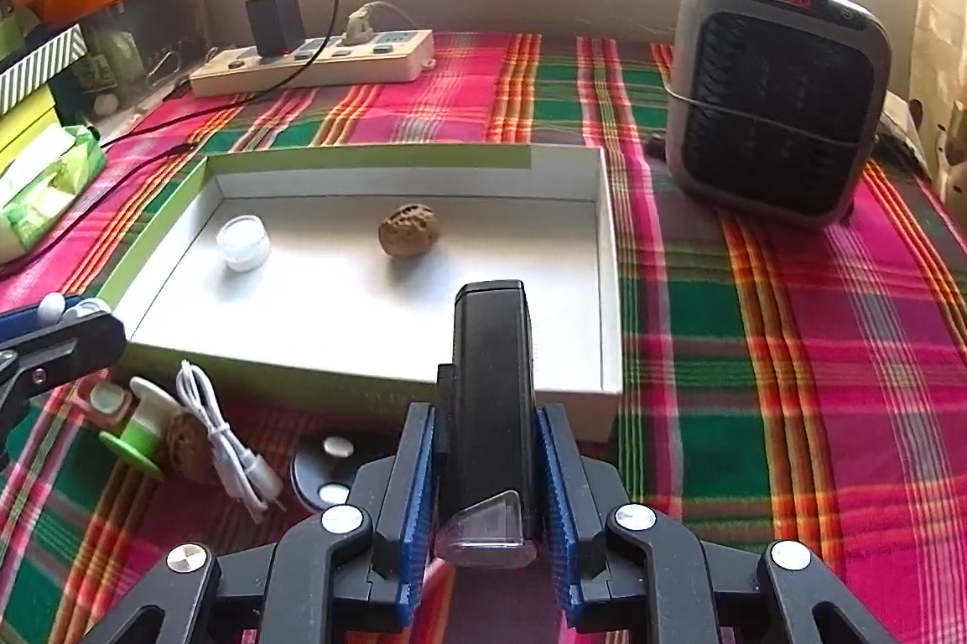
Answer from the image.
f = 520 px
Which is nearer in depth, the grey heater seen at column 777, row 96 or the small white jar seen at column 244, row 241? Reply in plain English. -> Pretty sure it's the grey heater.
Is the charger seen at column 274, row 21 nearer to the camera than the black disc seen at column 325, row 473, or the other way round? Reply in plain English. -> The black disc.
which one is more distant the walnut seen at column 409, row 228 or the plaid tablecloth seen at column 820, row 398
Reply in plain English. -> The walnut is the more distant one.
